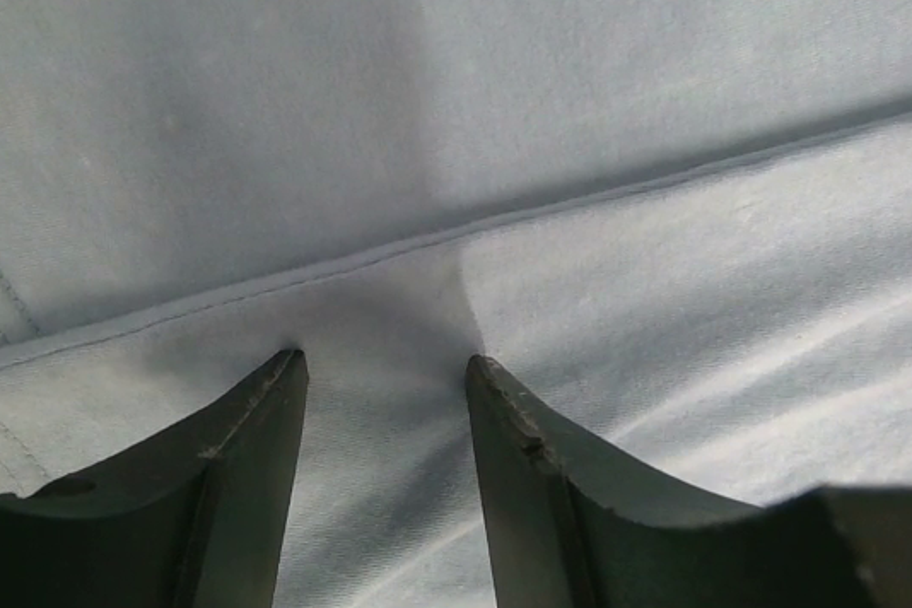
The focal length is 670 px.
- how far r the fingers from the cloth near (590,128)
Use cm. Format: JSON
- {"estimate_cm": 6.7}
